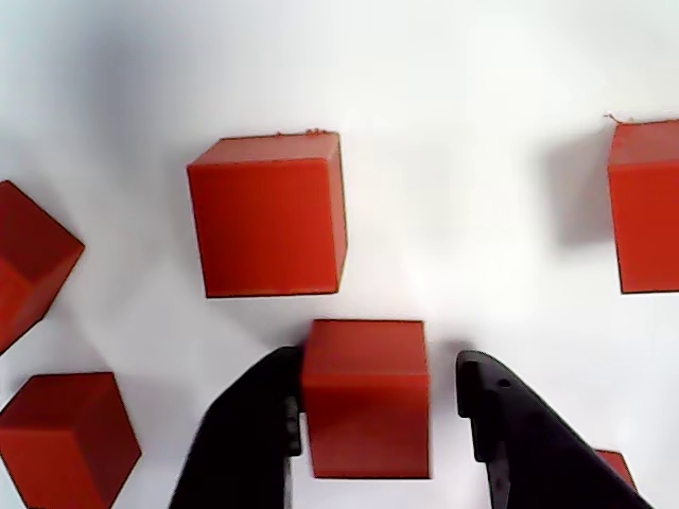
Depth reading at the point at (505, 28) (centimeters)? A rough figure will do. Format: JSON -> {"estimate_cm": 9}
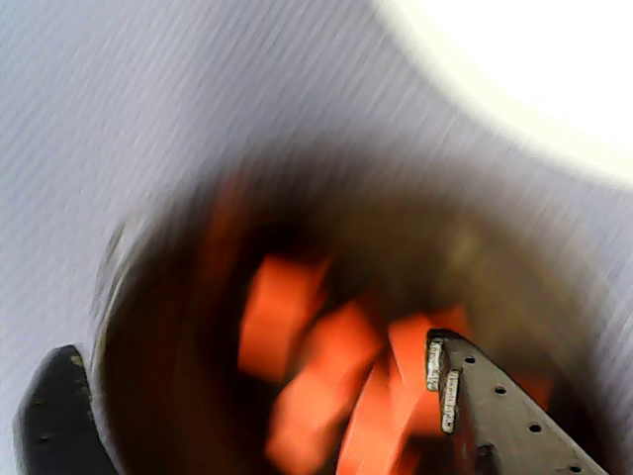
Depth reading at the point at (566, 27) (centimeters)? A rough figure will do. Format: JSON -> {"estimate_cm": 17}
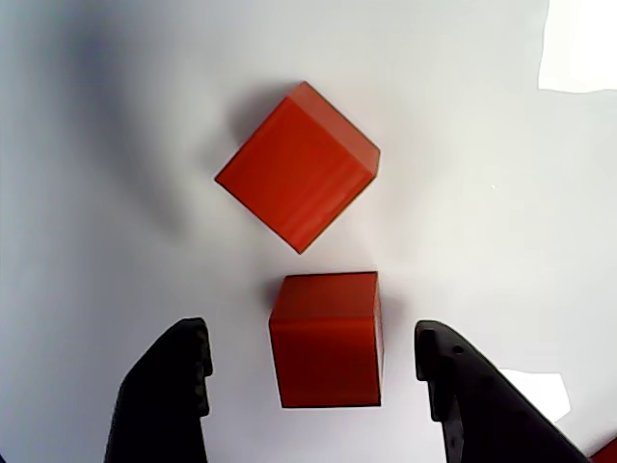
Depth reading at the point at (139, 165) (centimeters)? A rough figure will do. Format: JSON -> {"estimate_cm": 11}
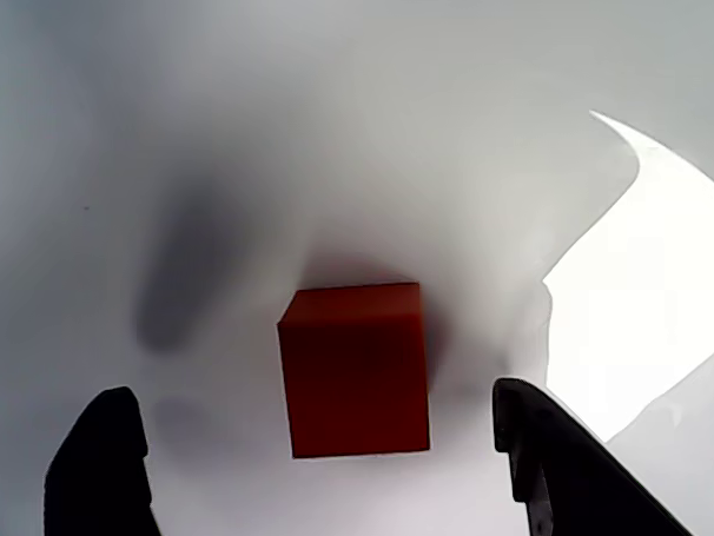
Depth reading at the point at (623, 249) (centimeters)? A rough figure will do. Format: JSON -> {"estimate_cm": 10}
